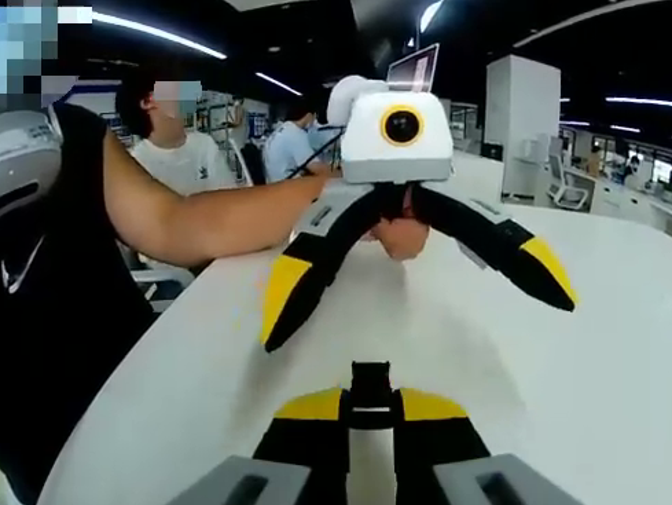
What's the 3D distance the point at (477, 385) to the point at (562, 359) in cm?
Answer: About 7.7cm
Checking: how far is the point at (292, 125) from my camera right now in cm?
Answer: About 171.1cm
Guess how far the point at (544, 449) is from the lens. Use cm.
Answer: About 9.6cm
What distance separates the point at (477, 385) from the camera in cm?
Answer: About 14.9cm
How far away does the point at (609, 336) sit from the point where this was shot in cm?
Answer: About 16.0cm
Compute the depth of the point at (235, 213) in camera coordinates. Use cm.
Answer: About 33.5cm
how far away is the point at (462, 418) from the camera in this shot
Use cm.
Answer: About 7.3cm
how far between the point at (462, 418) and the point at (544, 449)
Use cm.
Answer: About 8.9cm
